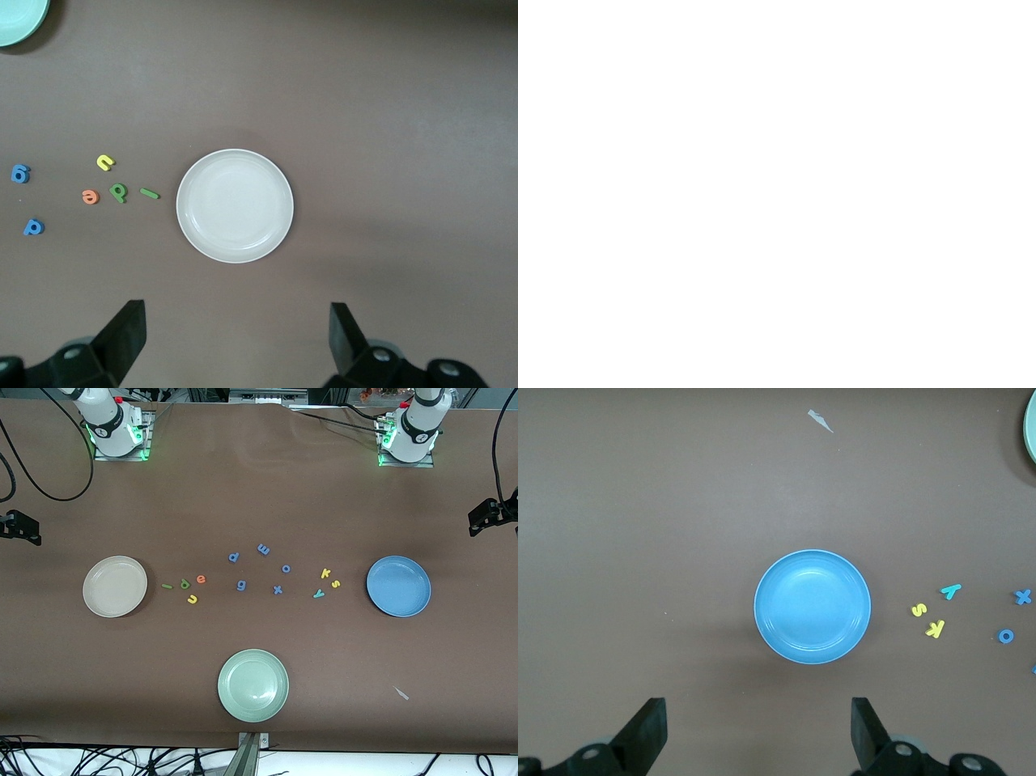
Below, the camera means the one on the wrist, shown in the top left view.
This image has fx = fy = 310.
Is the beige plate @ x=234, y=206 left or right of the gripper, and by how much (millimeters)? Left 33 millimeters
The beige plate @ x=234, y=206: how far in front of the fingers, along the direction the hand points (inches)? Roughly 15.4 inches
